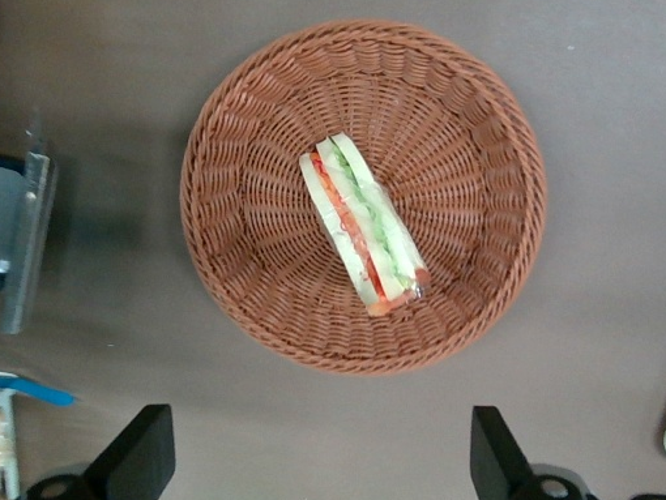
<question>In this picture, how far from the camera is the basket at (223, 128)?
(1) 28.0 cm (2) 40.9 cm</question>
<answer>2</answer>
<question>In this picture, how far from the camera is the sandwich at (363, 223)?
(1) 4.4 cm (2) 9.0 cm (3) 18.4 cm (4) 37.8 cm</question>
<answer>4</answer>
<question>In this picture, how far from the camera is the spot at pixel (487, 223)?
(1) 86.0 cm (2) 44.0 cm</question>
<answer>2</answer>
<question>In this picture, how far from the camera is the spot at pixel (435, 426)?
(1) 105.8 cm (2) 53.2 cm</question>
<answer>2</answer>
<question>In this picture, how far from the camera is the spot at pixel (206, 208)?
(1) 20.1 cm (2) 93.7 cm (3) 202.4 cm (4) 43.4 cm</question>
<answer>4</answer>
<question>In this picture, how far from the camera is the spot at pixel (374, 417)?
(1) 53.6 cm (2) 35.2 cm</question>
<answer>1</answer>
